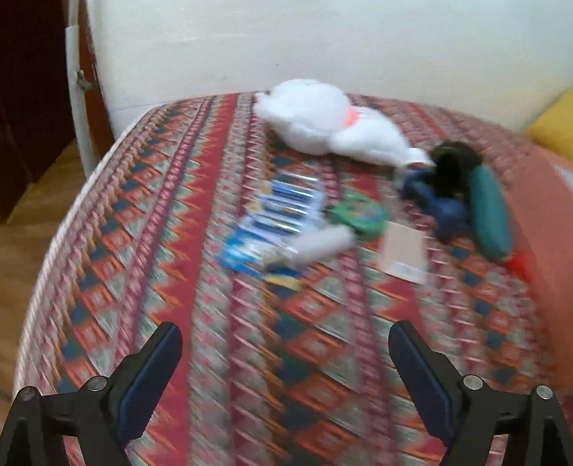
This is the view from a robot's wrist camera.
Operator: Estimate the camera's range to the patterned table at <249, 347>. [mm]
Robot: Approximately 217 millimeters.
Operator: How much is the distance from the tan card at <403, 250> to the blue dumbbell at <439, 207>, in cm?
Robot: Approximately 7.0 centimeters.
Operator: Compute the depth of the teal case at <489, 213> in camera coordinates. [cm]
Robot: Approximately 28.2 centimeters.
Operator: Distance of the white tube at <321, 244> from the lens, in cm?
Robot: Approximately 26.5 centimeters.
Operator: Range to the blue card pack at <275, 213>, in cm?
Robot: Approximately 31.3 centimeters.
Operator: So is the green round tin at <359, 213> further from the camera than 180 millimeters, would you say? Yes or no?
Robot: Yes.
